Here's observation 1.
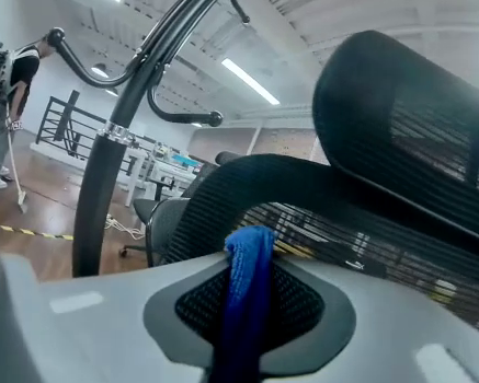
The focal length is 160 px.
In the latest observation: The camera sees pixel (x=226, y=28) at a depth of 72 in.
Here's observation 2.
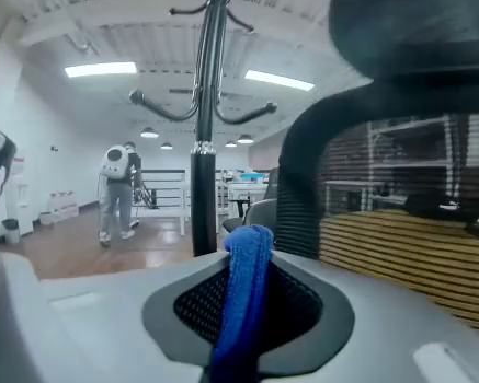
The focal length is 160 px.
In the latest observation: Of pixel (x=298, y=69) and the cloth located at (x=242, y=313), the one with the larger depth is pixel (x=298, y=69).
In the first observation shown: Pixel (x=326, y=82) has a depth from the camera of 3 in.
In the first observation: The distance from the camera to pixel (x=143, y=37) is 93 in.
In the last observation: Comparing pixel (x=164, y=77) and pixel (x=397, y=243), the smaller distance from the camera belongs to pixel (x=397, y=243).
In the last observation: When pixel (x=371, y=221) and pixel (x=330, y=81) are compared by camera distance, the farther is pixel (x=330, y=81).
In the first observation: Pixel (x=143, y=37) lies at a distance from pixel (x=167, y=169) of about 129 in.
